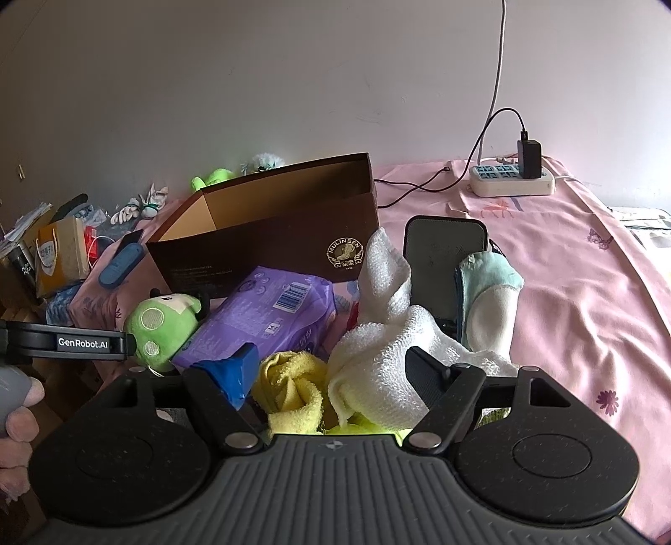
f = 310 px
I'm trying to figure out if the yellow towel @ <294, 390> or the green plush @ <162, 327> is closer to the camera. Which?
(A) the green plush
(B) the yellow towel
(B) the yellow towel
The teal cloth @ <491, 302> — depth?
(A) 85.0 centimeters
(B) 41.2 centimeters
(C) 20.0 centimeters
(C) 20.0 centimeters
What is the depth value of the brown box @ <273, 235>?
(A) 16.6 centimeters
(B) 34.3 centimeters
(B) 34.3 centimeters
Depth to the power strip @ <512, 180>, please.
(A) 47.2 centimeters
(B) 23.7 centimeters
(A) 47.2 centimeters
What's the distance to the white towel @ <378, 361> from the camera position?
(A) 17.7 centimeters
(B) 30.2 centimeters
(A) 17.7 centimeters
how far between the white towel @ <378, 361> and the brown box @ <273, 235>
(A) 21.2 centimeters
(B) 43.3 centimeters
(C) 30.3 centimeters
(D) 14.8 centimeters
(A) 21.2 centimeters
